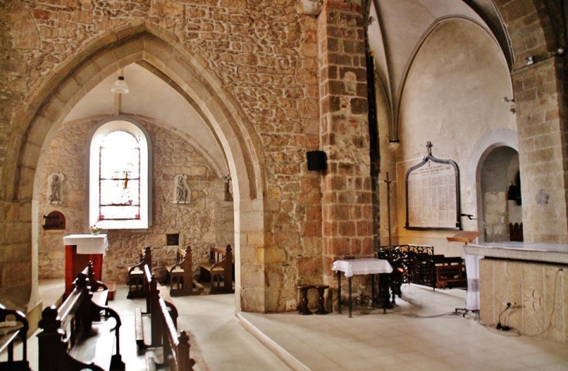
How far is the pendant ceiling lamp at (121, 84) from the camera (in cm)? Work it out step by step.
Edge pixels: (120, 75), (120, 93)
Physical size: about 30.3 cm
Size in the image = 93 - 75 = 18 px
Focal length: about 460 px
Depth = focal length * physical size / size in the image = 460 * 30.3 / 18 = 774.3 cm
